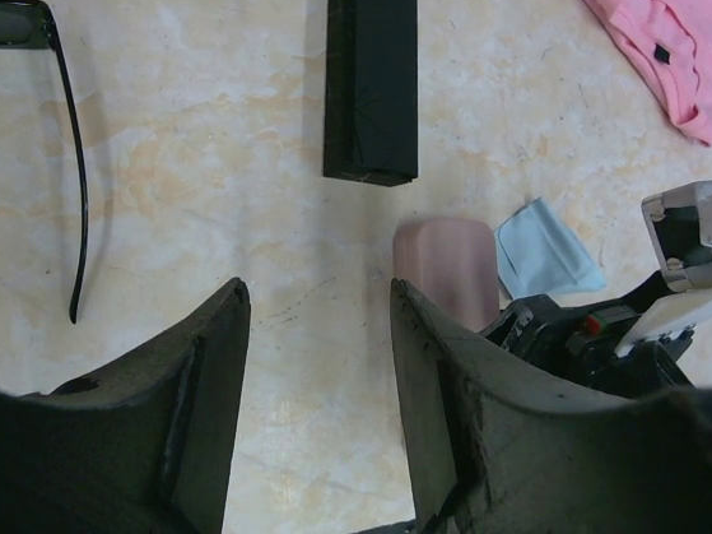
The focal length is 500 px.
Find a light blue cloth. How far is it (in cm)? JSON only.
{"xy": [547, 256], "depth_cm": 39.5}
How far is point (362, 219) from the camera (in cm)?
33.6
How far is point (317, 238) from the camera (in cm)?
32.0
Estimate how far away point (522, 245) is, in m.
0.393
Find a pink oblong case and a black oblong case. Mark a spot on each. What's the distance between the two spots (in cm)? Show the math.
Pink oblong case: pixel (447, 269), depth ~ 33.2 cm
Black oblong case: pixel (371, 50), depth ~ 30.2 cm
Gap across the image ~ 14.6 cm
Depth gap = 33.2 - 30.2 = 3.0 cm
Distance = sqrt(gap across the image**2 + depth gap**2) = sqrt(14.6**2 + 3.0**2) = 14.9 cm
